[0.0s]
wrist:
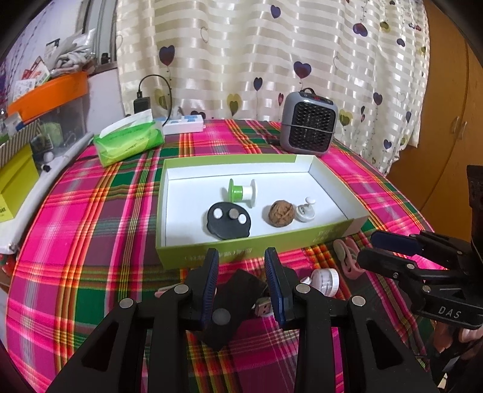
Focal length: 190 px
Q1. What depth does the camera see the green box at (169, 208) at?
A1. 213 mm

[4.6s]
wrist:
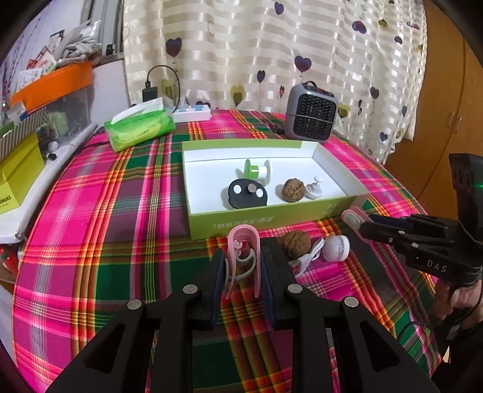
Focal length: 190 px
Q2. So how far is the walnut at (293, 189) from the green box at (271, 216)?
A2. 57 mm

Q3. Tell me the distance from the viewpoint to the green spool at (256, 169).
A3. 233 mm

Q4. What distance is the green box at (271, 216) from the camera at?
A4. 181 mm

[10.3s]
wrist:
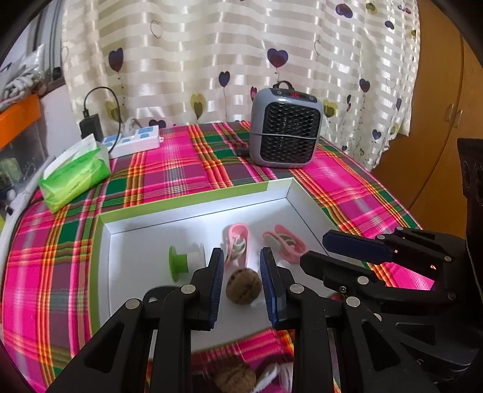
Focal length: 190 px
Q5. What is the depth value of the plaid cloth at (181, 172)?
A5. 282 mm

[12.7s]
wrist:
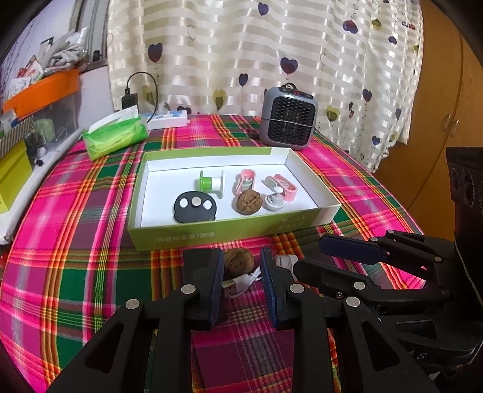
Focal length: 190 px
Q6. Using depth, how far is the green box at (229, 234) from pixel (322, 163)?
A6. 297 mm

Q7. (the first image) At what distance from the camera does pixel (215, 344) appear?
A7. 97 mm

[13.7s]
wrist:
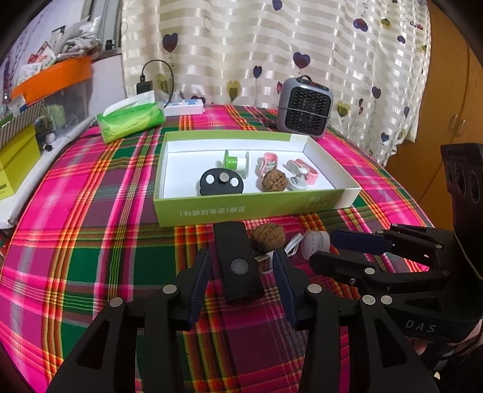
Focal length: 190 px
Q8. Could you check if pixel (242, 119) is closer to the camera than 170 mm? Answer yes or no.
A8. no

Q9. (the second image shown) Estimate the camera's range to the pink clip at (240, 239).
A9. 126 mm

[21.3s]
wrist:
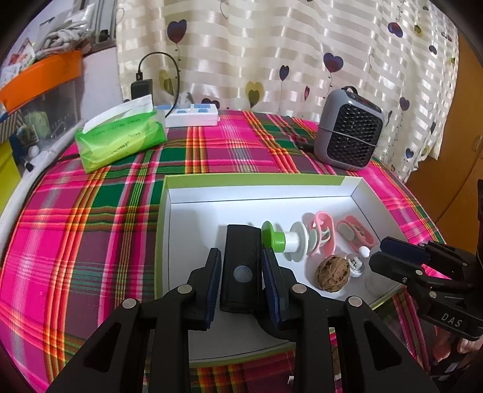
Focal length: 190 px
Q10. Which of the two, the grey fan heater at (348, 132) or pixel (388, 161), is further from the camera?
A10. pixel (388, 161)

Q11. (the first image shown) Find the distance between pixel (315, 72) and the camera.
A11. 483 mm

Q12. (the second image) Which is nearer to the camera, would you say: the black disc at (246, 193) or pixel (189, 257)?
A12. pixel (189, 257)

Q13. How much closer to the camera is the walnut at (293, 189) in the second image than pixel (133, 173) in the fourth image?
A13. 39 mm

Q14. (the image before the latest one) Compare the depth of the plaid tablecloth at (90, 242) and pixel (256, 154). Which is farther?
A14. pixel (256, 154)

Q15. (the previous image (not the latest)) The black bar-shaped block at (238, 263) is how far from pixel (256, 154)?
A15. 203 mm

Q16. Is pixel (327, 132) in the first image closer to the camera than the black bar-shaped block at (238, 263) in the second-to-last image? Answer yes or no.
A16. no

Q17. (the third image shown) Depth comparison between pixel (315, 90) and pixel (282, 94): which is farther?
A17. pixel (315, 90)

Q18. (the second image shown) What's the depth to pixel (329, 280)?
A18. 158 mm

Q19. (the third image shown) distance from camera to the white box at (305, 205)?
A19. 221 mm

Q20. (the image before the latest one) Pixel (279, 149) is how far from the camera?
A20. 307 mm

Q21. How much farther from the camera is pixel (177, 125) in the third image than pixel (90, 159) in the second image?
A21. 184 mm

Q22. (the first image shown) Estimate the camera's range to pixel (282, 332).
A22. 123 mm

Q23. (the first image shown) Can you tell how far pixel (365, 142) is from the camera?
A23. 780 mm

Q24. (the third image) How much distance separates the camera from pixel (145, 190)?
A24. 242 mm

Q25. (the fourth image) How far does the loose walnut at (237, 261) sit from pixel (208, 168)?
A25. 175 mm

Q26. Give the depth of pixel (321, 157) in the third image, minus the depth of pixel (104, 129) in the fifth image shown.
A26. 118 mm

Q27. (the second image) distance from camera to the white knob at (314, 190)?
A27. 234 mm

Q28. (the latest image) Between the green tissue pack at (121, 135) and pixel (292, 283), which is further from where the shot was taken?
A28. the green tissue pack at (121, 135)

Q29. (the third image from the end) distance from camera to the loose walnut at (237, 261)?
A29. 154 mm

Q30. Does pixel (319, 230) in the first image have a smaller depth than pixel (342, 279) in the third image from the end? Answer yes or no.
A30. no

